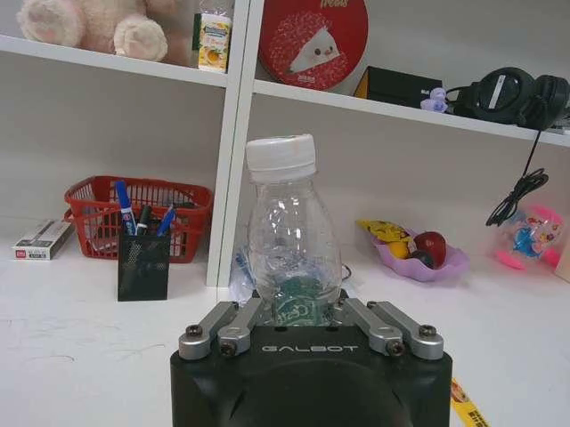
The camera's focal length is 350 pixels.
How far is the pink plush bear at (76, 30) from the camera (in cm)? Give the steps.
True size ≈ 18.2 cm
Opposite edges: (22, 30), (162, 30)
Size in pixels = 162 - 22 = 140 px
Depth = focal length · true size / size in pixels = 350 · 18.2 / 140 = 45.5 cm
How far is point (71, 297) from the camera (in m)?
0.520
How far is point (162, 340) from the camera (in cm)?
46.6
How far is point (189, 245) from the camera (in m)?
0.654
